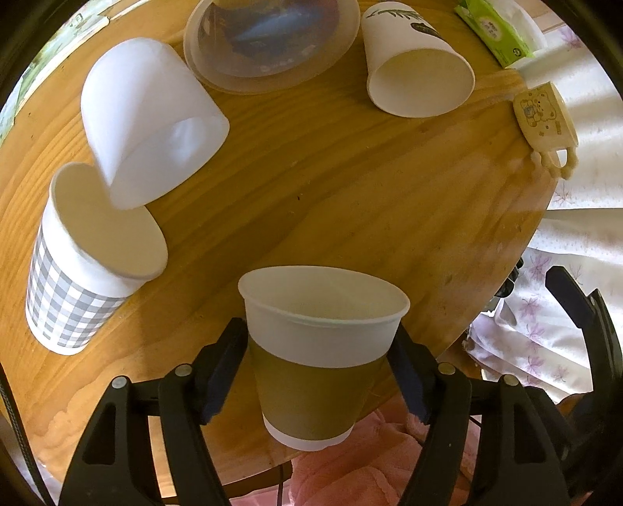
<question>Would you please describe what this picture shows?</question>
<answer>A black two-fingered gripper is positioned around a paper cup, with other cups, a clear plastic container and a green packet on a wooden table beside a pale floral curtain.</answer>
<question>What's the range from the camera to the wooden table located at x=312, y=187?</question>
<answer>~0.134 m</answer>
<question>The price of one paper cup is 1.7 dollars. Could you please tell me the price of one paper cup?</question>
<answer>1.7 dollars</answer>
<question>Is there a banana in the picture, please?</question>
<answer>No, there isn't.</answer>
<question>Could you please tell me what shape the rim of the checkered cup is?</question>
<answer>The rim of the checkered cup is round.</answer>
<question>Estimate the true distance between the spot at pixel x=389, y=148 and the wooden table located at x=312, y=187.</question>
<answer>~0.064 m</answer>
